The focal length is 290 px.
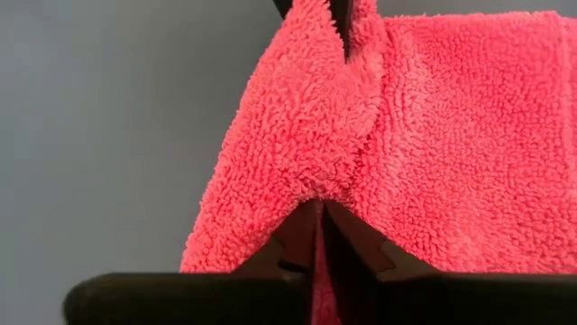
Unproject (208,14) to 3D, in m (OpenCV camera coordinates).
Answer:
(-0.048, -0.087, 0.170)

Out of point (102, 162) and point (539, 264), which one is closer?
point (539, 264)

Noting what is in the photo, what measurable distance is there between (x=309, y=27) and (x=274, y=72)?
24 millimetres

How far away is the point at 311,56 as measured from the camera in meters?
0.108

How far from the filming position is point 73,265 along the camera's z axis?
0.430 ft

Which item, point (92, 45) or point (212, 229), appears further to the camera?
point (92, 45)

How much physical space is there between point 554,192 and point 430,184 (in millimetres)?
47

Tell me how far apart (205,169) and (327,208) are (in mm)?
68

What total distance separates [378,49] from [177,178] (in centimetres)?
10.9

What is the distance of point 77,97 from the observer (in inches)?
6.45

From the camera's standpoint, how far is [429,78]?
13.0 centimetres

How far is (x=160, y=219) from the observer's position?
13.2 cm

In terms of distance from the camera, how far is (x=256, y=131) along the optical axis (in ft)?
0.325

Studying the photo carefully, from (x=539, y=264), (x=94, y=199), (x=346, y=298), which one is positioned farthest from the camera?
(x=94, y=199)

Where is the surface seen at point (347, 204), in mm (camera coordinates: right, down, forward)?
(22, 15, 111)

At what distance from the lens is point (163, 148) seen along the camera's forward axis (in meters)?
0.144

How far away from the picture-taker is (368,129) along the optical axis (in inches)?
4.58

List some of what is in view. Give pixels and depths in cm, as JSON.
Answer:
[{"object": "towel", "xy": [407, 135], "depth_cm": 12.0}]
